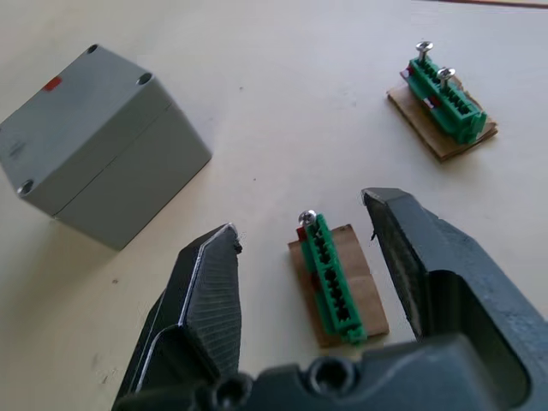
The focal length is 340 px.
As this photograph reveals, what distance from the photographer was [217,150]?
0.182m

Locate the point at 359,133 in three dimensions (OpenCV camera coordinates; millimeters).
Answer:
(40, -33, 158)

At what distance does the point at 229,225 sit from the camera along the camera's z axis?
12.2 centimetres

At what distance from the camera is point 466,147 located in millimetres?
141

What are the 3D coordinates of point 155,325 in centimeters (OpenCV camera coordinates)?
(-2.4, 2.5, 6.7)

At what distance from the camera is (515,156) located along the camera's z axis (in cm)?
13.8

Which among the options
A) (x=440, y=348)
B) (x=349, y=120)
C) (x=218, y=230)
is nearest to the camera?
(x=440, y=348)

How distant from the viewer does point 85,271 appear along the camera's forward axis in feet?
0.556

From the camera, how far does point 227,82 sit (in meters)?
0.202

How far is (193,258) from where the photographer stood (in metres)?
0.084

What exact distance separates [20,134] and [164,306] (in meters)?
0.135

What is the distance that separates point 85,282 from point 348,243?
0.132 metres

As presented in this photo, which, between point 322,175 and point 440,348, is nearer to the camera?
point 440,348

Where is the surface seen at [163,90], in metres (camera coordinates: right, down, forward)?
(-0.048, -0.048, 0.143)

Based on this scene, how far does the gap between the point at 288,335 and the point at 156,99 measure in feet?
0.360

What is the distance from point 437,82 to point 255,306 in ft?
0.409

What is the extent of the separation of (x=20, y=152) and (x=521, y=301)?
0.600 feet

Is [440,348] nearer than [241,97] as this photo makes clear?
Yes

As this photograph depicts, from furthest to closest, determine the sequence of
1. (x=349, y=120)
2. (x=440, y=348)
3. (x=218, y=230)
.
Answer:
(x=349, y=120)
(x=218, y=230)
(x=440, y=348)

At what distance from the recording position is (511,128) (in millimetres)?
145

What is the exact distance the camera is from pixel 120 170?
0.148m

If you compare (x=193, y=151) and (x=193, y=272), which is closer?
(x=193, y=272)

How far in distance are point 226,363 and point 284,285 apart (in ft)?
0.196
